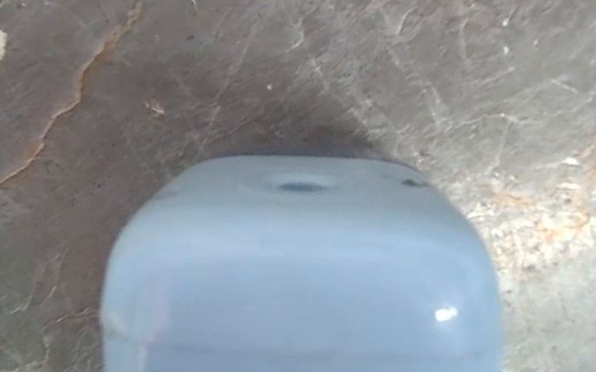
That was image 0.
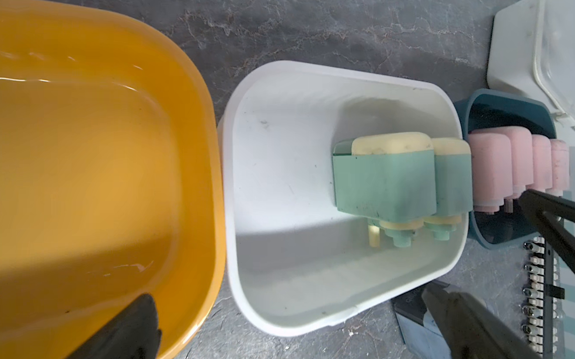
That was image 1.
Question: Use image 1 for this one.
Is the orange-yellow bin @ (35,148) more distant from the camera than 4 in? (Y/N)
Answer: Y

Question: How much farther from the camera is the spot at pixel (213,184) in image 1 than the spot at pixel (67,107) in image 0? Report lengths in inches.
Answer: 0.9

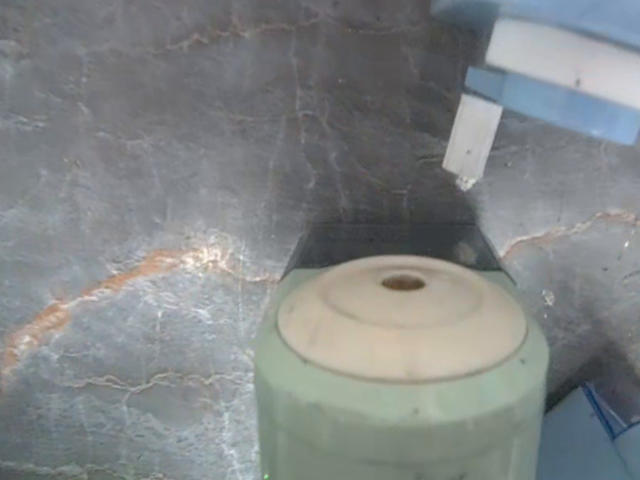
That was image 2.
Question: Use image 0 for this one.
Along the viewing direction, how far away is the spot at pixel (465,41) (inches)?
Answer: 5.3

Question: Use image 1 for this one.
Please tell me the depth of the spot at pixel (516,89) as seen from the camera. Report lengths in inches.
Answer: 16.1

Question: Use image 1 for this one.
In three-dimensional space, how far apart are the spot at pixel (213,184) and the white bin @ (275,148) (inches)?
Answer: 3.8

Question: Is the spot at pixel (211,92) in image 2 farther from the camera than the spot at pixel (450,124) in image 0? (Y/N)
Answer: Y

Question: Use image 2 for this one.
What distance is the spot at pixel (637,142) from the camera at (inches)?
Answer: 6.0

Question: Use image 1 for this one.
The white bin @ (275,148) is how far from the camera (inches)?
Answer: 9.8

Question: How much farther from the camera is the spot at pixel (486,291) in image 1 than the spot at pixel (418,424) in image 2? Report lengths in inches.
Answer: 13.4

